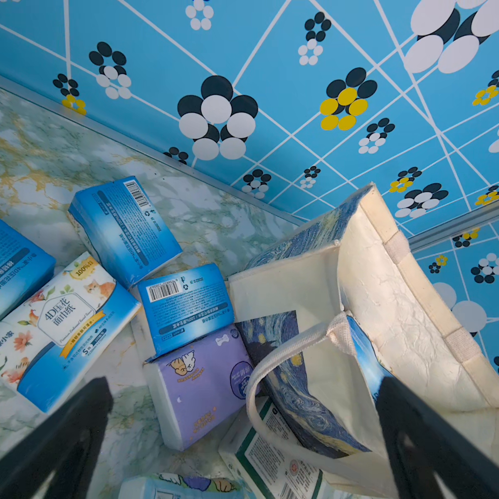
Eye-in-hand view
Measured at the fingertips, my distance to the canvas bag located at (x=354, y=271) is thirty-eight centimetres.
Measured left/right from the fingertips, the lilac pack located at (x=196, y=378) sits five centimetres to the left.
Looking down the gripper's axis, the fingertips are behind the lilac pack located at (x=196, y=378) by eighteen centimetres.
